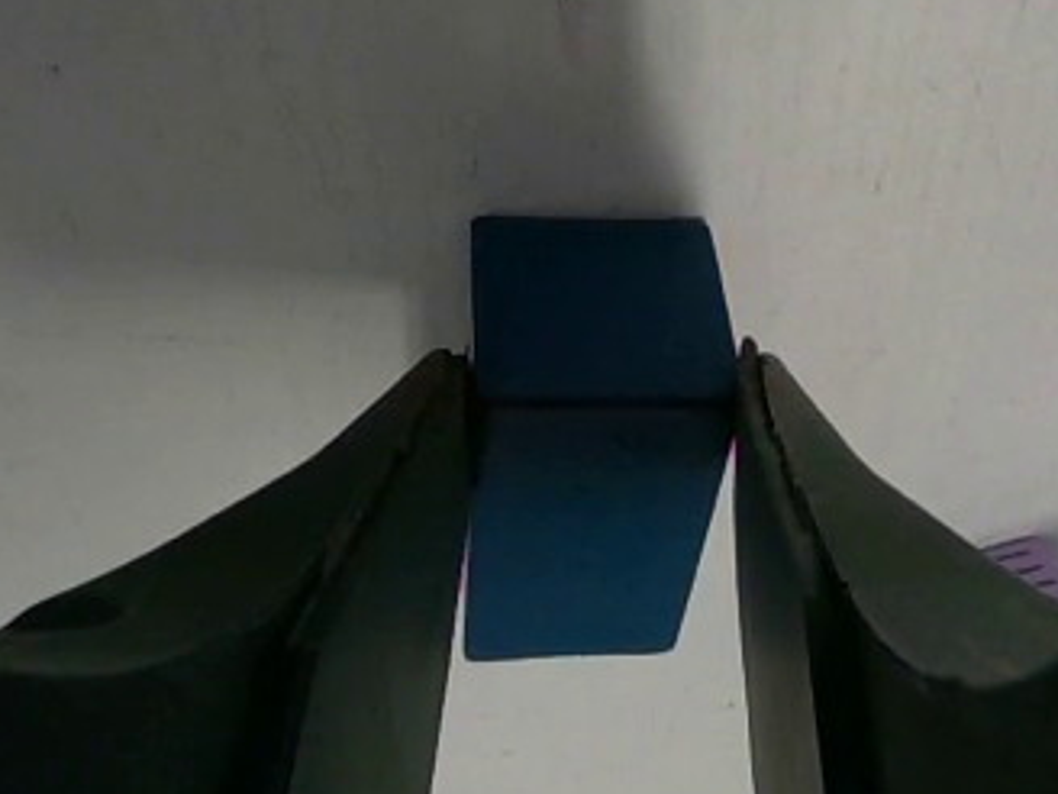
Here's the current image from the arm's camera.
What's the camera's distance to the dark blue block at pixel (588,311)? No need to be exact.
Roughly 15 cm.

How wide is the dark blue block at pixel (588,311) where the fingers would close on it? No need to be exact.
Roughly 3 cm.

